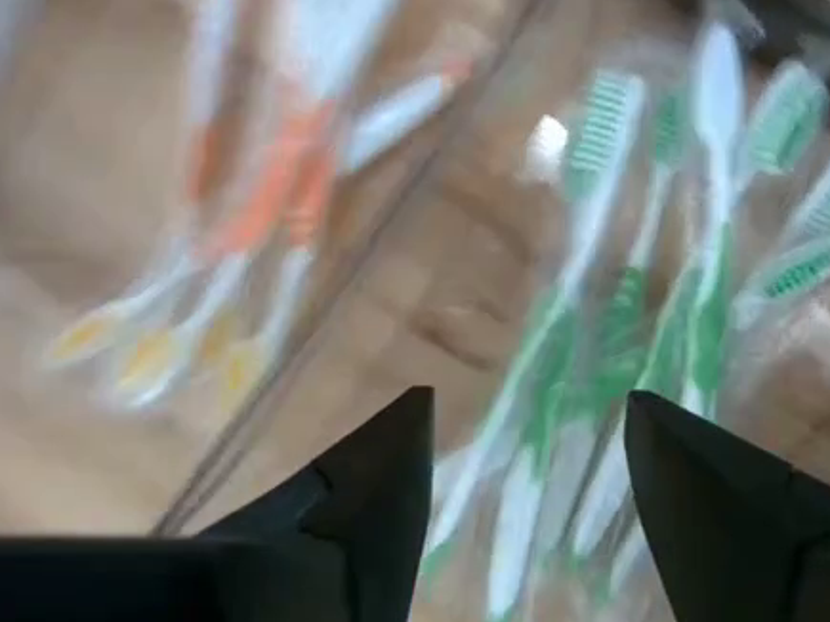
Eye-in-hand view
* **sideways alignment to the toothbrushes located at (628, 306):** right by 4.4 cm
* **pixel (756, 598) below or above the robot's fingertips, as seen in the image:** below
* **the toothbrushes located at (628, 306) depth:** 22.0 cm
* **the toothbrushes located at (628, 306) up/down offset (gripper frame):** down by 2.1 cm
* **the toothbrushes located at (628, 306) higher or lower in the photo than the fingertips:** higher
